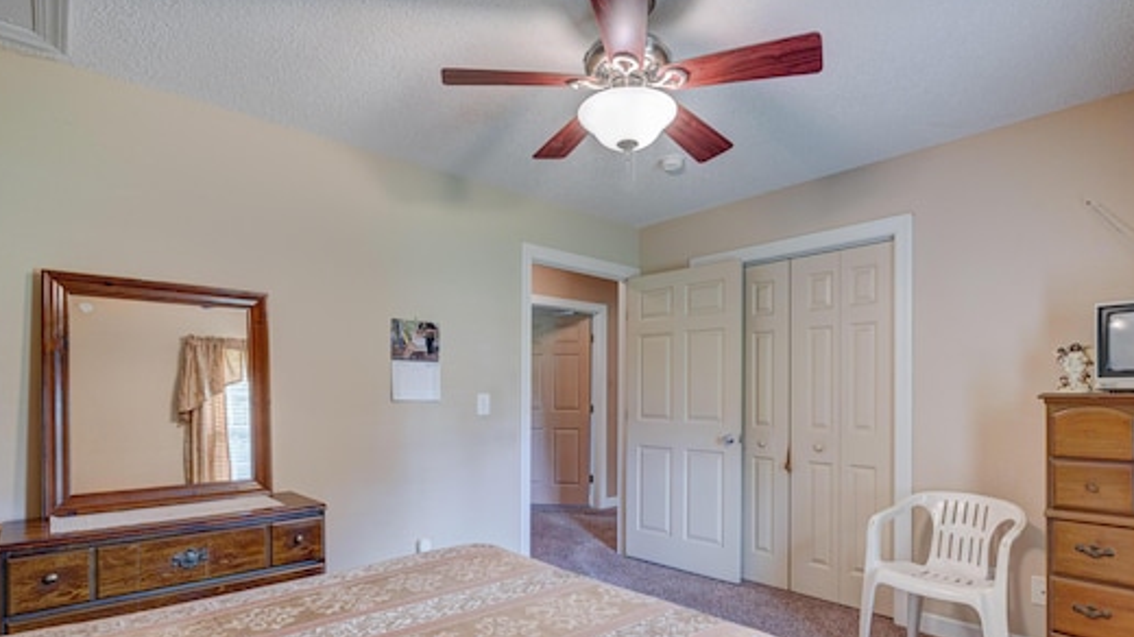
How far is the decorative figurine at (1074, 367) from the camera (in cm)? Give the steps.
Opposite edges: (1076, 342), (1076, 392)
Actual span ~ 19.6 cm
Apparent span = 392 - 342 = 50 px
Focal length ~ 570 px
Distance from the camera = focal length * actual span / apparent span = 570 * 19.6 / 50 = 223.4 cm
